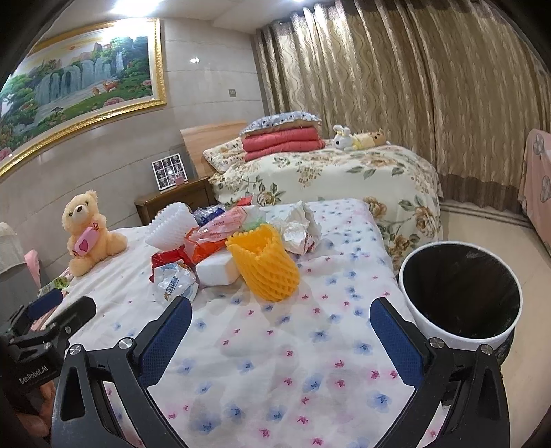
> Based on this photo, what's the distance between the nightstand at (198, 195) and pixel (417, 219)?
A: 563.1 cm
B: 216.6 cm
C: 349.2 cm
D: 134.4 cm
D
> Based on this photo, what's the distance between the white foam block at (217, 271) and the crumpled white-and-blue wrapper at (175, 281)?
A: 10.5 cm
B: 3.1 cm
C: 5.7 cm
C
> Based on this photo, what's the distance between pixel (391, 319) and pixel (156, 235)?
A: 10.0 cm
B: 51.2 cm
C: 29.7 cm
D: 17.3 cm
C
